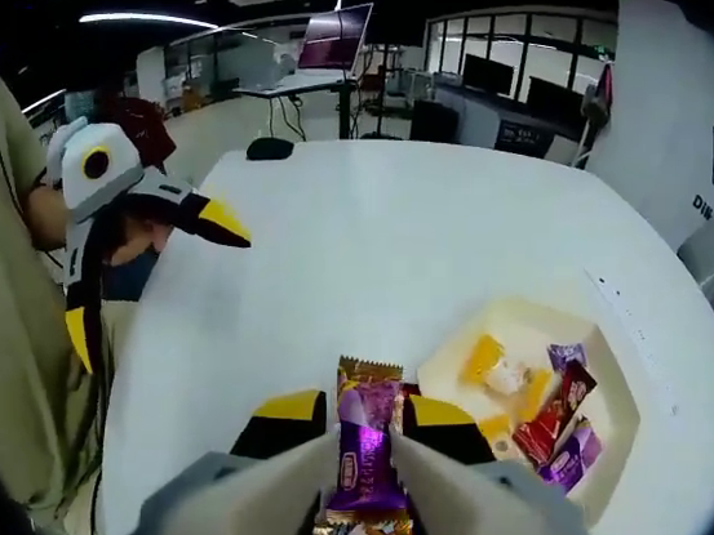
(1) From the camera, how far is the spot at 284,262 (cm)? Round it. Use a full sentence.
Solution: The spot at 284,262 has a depth from the camera of 28 cm.
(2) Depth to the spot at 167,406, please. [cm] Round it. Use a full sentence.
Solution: From the lens, the spot at 167,406 is about 16 cm away.
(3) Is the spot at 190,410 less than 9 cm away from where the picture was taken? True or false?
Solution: False.
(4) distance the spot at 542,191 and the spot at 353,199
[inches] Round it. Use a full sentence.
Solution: From the spot at 542,191 to the spot at 353,199 it is 16 in.
